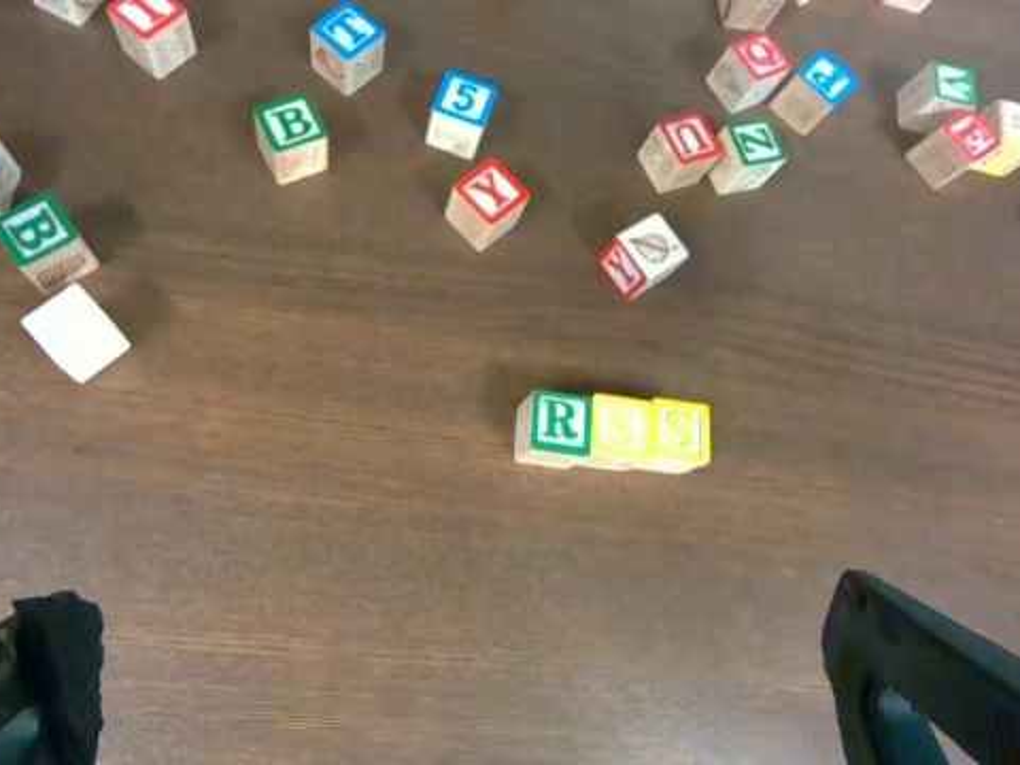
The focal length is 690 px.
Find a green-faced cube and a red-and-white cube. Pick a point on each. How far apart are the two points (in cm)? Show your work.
Green-faced cube: pixel (39, 234), depth: about 32.0 cm
Red-and-white cube: pixel (487, 202), depth: about 36.2 cm
Offset in the image plane: about 21.4 cm
Depth offset = 36.2 - 32.0 = 4.2 cm
Straight-line distance = sqrt(offset in the image plane^2 + depth offset^2) = sqrt(21.4^2 + 4.2^2) = 21.8 cm
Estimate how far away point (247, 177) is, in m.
0.379
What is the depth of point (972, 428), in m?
0.399
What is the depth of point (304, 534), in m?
0.329
